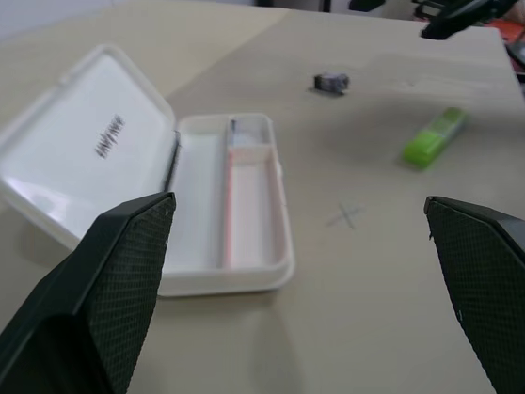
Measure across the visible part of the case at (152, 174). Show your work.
Physical size ≈ 15.1 cm
Edges: (27, 110), (292, 246)
Apparent size = √((292 − 27)² + (246 − 110)²) = 298 px
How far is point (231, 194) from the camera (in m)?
0.253
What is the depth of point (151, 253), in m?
0.084
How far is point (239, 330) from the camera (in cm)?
17.6
